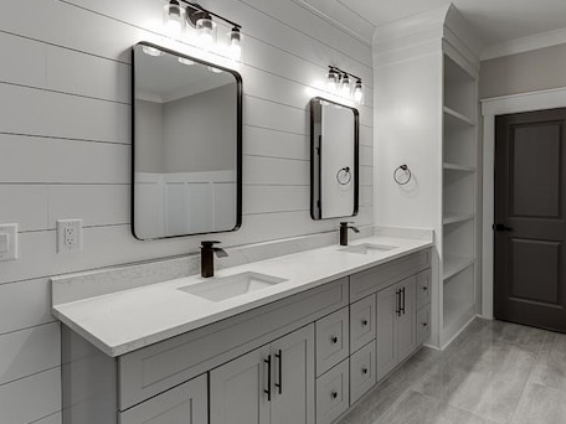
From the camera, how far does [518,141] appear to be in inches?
128

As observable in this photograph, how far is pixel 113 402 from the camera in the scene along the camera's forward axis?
1.19m

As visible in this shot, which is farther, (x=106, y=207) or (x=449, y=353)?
(x=449, y=353)

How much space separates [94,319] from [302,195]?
4.93ft

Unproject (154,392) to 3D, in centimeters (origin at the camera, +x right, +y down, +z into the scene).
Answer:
(-39, 56, 124)

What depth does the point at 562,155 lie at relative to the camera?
3038 millimetres

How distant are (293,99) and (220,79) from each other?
60cm

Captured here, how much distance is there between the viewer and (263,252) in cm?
225

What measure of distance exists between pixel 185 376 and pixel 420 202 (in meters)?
2.28

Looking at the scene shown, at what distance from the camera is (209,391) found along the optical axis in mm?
1391

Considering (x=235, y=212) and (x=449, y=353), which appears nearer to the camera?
(x=235, y=212)

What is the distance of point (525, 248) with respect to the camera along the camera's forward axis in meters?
3.29

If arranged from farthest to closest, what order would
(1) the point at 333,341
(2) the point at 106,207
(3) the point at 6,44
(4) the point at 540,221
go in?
1. (4) the point at 540,221
2. (1) the point at 333,341
3. (2) the point at 106,207
4. (3) the point at 6,44

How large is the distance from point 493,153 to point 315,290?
262 centimetres

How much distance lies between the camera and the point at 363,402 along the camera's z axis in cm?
229

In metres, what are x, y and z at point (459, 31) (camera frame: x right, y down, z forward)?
(1.47, -1.50, 2.93)

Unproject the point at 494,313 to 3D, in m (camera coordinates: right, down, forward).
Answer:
(2.04, 0.97, 3.53)

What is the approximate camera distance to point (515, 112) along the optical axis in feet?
10.7

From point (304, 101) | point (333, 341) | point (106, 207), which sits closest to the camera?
point (106, 207)

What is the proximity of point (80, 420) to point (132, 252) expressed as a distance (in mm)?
628

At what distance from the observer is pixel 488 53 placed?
3.38 meters

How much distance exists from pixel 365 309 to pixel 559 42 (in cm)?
290

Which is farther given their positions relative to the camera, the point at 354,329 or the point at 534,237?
the point at 534,237
